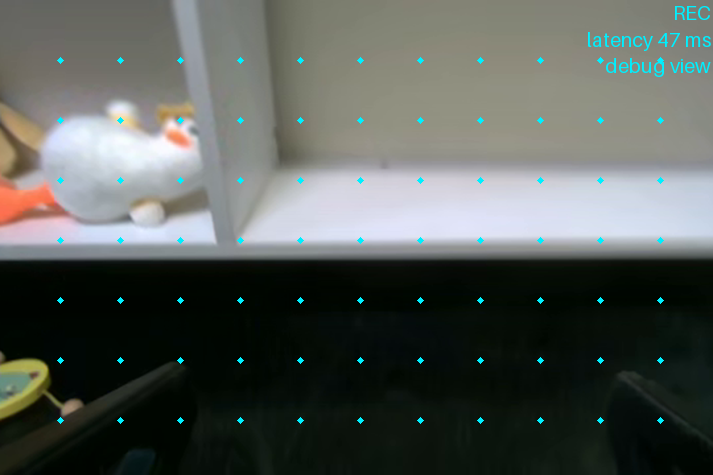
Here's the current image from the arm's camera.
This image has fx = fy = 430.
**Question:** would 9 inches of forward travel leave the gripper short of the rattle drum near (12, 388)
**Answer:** no

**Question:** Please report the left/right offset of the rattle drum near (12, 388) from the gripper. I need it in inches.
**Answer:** left by 9.9

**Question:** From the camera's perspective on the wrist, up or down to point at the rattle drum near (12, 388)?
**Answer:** down

